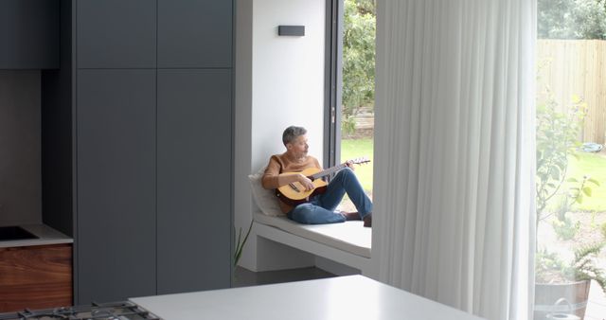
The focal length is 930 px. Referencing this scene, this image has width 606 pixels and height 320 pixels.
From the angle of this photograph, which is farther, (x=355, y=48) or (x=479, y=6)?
(x=355, y=48)

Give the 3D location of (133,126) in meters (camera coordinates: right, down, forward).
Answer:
(-0.79, -0.16, 4.31)

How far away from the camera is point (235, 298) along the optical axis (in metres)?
2.60

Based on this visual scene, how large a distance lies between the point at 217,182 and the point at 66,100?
83 centimetres

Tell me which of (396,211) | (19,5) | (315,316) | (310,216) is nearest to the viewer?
(315,316)

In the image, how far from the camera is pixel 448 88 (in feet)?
15.2

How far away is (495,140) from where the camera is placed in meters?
4.41

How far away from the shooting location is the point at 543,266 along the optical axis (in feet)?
14.3

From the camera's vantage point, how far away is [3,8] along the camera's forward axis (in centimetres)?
413

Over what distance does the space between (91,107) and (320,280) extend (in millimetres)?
1765

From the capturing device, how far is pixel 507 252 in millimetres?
4395

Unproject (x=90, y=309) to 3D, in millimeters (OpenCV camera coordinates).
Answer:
(-552, 388, 2408)

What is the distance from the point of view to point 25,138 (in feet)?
14.9

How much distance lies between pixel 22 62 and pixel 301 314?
7.69 feet

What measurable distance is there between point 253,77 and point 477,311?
2.75 meters

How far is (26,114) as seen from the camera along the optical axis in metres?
4.53

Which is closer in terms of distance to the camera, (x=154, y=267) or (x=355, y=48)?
(x=154, y=267)

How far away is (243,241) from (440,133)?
213 cm

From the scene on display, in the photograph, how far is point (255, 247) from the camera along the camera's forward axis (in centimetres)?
675

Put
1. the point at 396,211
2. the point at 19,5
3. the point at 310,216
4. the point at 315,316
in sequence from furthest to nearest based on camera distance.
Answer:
the point at 310,216
the point at 396,211
the point at 19,5
the point at 315,316

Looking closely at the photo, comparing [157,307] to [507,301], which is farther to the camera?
[507,301]

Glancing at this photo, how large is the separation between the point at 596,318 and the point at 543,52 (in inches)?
49.1

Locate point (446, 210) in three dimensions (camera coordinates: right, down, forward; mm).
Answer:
(719, 254, 4645)
